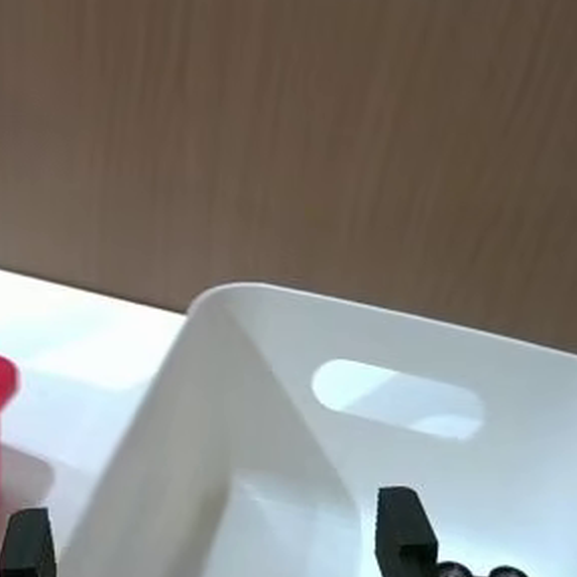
how long is the handle cutout actually, not in the image
No need to be exact.
80 mm.
At what distance from the camera does the handle cutout appear? No need to be exact.
371 mm.
